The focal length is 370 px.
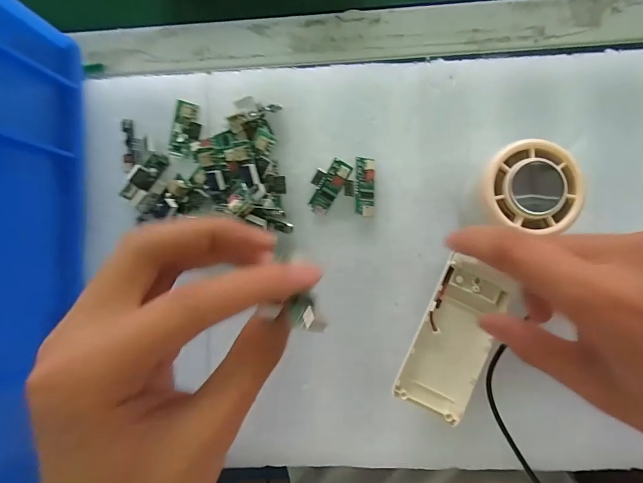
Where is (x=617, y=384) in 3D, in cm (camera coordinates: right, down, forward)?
(10.4, 5.0, 11.9)

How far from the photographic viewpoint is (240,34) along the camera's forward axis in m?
0.310

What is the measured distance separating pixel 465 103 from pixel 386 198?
87 mm

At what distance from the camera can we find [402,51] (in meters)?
0.287

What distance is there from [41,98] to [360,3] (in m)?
0.249

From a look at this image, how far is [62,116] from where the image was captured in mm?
286

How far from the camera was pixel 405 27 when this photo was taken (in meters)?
0.287

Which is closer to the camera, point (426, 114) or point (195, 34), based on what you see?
point (426, 114)

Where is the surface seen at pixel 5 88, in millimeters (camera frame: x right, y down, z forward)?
(-188, -92, 247)

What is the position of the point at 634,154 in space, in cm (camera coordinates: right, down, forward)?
(21.4, -6.0, 23.0)

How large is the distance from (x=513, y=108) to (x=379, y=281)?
15.1cm

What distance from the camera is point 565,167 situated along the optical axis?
0.613 ft

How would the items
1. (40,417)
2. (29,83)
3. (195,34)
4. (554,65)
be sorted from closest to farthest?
(40,417)
(554,65)
(29,83)
(195,34)

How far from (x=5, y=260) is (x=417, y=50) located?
0.311m

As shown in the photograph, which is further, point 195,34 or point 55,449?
point 195,34

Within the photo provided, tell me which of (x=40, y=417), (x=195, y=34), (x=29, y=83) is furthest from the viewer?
(x=195, y=34)

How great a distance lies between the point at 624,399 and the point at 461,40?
0.872 feet

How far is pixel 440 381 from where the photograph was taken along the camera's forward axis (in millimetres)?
215

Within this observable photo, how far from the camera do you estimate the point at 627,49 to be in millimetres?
231

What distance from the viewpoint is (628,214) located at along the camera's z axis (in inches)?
8.94

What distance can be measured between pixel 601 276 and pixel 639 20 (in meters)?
0.277

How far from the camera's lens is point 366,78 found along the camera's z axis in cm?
25.9

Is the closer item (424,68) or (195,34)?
(424,68)
